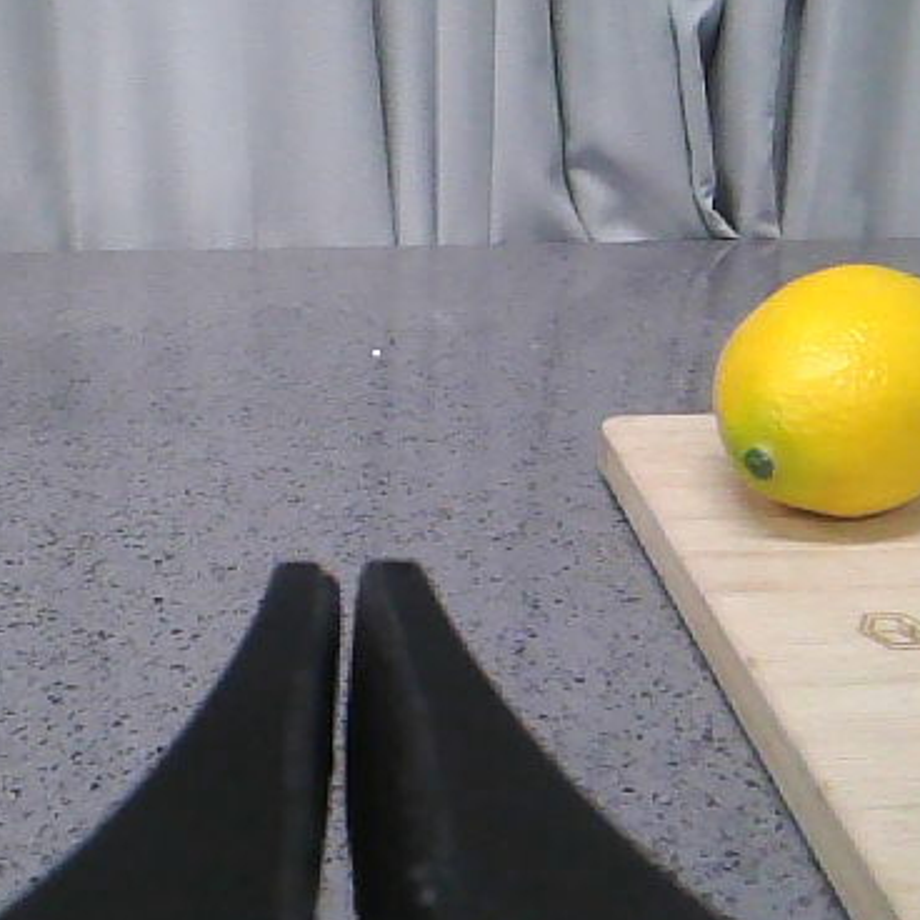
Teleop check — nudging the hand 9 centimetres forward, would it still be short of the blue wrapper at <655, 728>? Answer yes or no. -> not in view
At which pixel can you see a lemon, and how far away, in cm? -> <848, 388>, 32.5 centimetres
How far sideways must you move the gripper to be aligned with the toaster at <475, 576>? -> not in this picture
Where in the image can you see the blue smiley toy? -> no blue smiley toy in view
